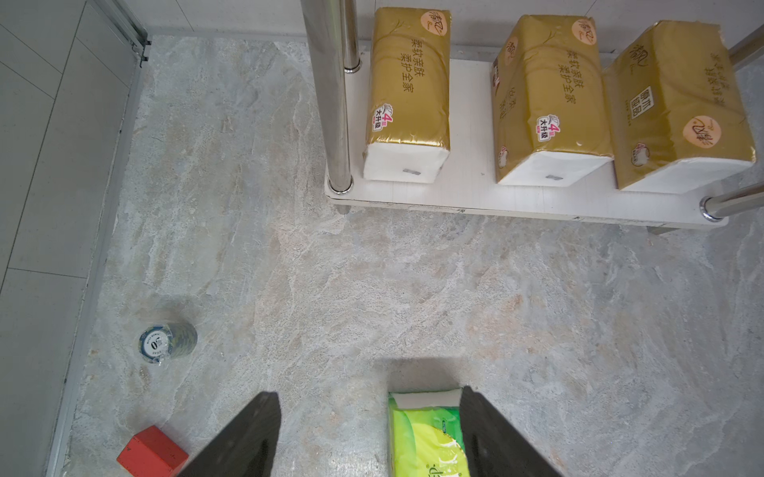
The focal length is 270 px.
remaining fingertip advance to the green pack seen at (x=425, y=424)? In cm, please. 10.3 centimeters
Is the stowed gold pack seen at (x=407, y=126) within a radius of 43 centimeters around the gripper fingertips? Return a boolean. true
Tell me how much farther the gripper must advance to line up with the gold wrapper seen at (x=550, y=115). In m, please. 0.221 meters
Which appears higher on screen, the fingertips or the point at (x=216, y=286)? the point at (x=216, y=286)
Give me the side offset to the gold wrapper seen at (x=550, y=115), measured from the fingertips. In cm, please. 17.2 centimeters right
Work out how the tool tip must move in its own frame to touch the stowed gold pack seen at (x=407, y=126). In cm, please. 3.3 centimeters right, then 7.2 centimeters up, then 20.7 centimeters forward
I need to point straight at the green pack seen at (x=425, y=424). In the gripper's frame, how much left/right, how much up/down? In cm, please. 5.4 centimeters right, then 18.0 centimeters down
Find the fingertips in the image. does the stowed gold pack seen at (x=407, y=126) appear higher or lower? higher
